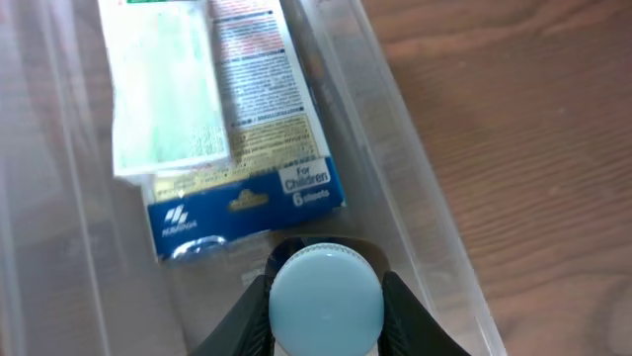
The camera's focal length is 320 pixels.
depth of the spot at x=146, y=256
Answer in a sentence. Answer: The distance between the lens and the spot at x=146, y=256 is 18.5 centimetres.
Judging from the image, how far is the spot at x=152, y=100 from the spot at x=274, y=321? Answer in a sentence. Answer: The segment joining the spot at x=152, y=100 and the spot at x=274, y=321 has a length of 11.7 centimetres.
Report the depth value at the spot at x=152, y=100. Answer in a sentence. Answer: The z-distance from the camera to the spot at x=152, y=100 is 14.5 centimetres.
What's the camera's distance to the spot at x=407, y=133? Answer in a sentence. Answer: In camera coordinates, the spot at x=407, y=133 has a depth of 21.7 centimetres.
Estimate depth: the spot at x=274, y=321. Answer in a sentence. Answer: Looking through the camera, the spot at x=274, y=321 is about 7.8 centimetres away.
